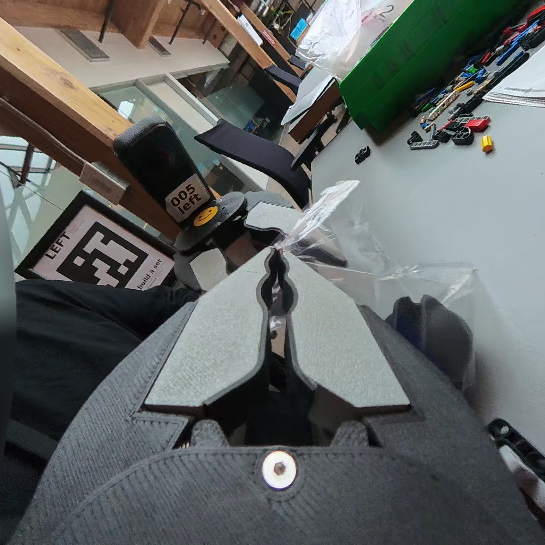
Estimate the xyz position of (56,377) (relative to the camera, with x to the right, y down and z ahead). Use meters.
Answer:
(-0.207, 0.101, 0.271)

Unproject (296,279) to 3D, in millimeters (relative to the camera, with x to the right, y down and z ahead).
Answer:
(9, 3, 109)

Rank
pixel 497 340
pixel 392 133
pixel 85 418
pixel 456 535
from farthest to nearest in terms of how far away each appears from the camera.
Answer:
1. pixel 392 133
2. pixel 497 340
3. pixel 85 418
4. pixel 456 535

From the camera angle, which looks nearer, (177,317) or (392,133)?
(177,317)

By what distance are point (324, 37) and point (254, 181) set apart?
4.471 m

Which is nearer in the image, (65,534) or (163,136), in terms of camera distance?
(65,534)

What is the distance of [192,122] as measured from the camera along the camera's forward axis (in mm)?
4505

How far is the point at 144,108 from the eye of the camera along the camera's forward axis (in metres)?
4.103

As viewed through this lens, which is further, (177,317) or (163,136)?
(163,136)

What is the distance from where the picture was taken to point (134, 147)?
0.198 metres

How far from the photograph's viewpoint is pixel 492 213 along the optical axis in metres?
0.206

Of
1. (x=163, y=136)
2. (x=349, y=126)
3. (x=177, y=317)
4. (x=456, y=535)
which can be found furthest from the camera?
(x=349, y=126)

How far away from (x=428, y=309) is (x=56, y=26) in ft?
16.409

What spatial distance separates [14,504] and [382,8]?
0.719 metres

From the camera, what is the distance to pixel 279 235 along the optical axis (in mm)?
188

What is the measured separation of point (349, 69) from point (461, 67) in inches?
6.64

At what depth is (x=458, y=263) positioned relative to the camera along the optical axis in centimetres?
20.5

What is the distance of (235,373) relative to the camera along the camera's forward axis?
0.071 meters

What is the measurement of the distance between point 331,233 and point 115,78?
4650 mm

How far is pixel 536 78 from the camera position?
250 millimetres

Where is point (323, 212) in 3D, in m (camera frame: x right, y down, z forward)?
(0.028, -0.032, 0.151)

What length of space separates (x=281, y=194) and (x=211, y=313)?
407.0 cm

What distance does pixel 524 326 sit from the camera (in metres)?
0.149
